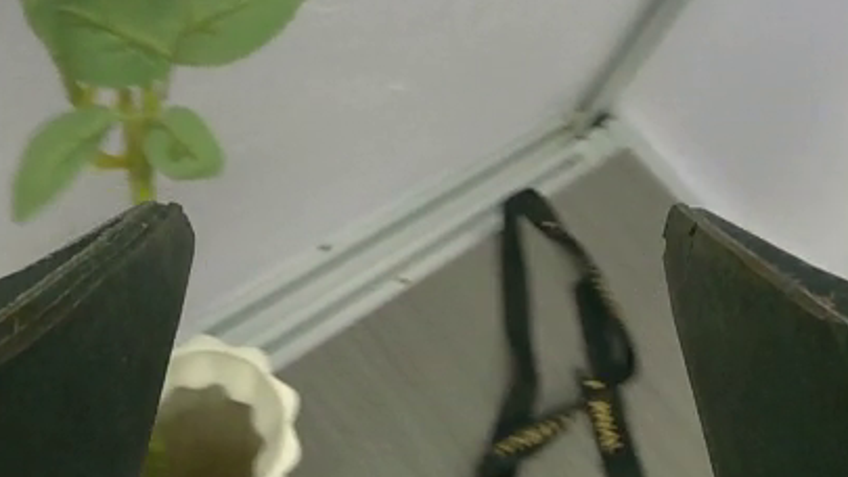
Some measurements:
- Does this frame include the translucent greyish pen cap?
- no
- Any vase in view?
- yes
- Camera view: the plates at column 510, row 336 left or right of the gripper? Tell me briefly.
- I can't tell, because I don't see any plates.
